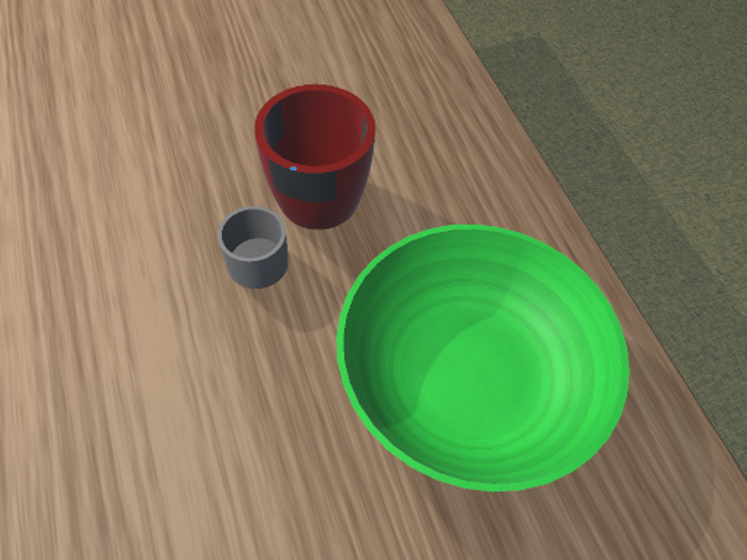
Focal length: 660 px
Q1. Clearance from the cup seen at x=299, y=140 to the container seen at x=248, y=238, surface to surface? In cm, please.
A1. 0.9

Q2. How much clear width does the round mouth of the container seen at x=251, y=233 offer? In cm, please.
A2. 2.9

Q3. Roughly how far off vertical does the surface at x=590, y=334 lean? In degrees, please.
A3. 33

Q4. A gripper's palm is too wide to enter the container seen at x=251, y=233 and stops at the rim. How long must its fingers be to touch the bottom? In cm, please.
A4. 2.5

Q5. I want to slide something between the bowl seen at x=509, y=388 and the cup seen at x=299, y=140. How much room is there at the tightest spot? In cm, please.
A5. 3.8

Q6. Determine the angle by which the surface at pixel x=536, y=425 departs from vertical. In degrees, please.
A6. 59

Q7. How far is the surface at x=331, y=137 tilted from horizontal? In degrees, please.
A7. 82

